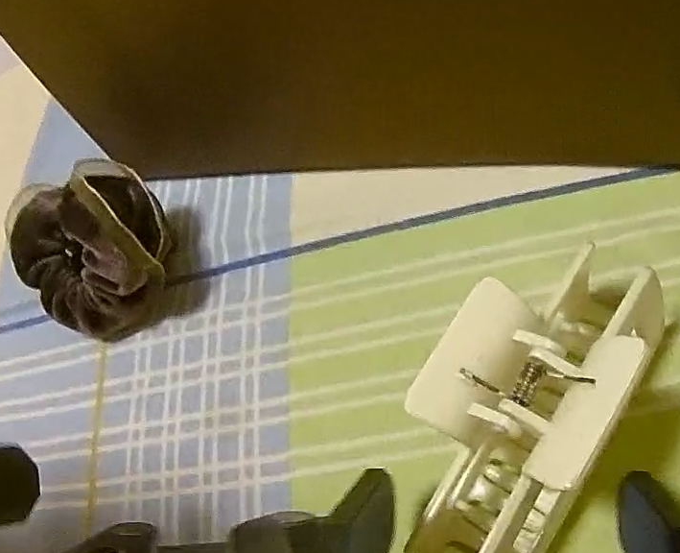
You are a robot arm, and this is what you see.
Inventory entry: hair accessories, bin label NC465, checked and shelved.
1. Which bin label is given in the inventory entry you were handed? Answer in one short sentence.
The bin label is NC465.
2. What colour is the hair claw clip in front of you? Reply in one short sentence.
The hair claw clip is off-white.
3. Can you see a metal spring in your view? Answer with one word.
Yes
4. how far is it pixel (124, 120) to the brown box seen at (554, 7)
151 mm
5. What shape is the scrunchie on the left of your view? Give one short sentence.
The scrunchie is roughly round, with ruffled folds.
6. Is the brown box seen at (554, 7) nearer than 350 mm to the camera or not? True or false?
true
